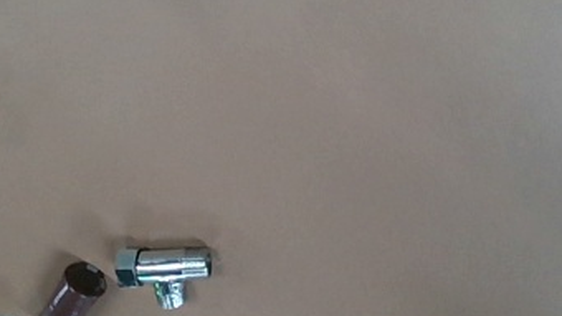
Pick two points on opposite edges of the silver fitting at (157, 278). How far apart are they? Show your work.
True size ≈ 5.5 cm
Endpoints: (116, 278), (204, 278)
Size in pixels = 204 − 116 = 88 px
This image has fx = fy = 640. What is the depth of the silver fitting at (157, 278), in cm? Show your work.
Distance = focal length × true size ÷ size in pixels = 640 × 5.5 ÷ 88 = 40.0 cm
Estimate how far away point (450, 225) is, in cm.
38.2
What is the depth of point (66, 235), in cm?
41.4
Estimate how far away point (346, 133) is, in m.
0.365
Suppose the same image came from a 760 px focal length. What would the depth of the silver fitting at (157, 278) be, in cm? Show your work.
Distance = focal length × true size ÷ size in pixels = 760 × 5.5 ÷ 88 = 47.5 cm
